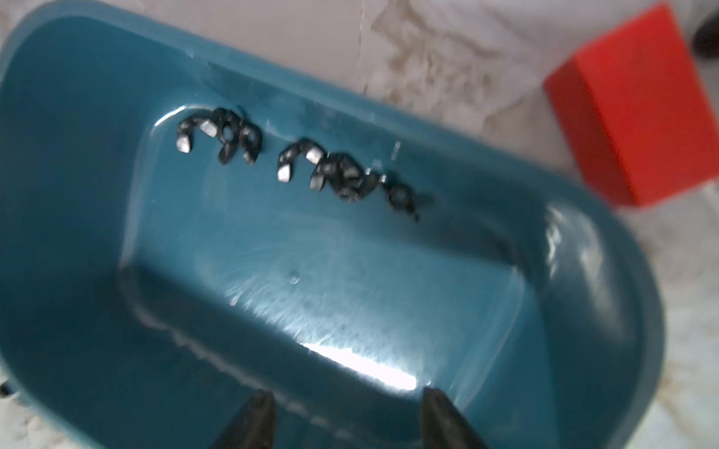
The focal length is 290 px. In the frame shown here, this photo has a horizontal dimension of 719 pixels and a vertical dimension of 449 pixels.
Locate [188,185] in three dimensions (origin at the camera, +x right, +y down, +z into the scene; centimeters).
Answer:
(-10.0, -2.1, 16.8)

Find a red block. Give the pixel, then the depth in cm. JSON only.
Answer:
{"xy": [634, 108], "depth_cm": 10.4}

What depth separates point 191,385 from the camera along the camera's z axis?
155 millimetres

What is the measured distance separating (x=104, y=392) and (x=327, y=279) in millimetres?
120

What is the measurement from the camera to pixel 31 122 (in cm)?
11.8

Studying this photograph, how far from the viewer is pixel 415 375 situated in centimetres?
15.5

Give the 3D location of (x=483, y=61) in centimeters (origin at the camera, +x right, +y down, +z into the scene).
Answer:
(5.5, -6.8, 13.7)

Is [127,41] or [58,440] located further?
[58,440]

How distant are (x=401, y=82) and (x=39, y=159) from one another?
0.166 metres

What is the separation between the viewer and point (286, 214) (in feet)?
0.517

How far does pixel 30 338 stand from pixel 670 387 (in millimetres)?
301

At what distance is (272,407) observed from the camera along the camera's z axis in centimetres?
9.1

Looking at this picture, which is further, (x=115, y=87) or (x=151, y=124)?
(x=151, y=124)

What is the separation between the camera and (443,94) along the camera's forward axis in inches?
5.57

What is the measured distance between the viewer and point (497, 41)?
13.5 cm

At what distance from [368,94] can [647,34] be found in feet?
0.331

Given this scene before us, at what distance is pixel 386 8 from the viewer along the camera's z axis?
14.3 centimetres

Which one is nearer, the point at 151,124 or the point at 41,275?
the point at 41,275
